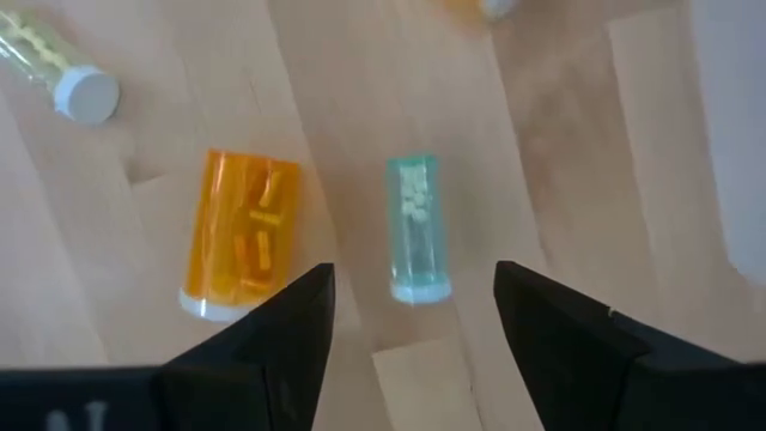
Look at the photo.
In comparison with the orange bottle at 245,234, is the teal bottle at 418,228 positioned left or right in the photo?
right
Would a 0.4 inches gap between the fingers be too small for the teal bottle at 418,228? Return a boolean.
true
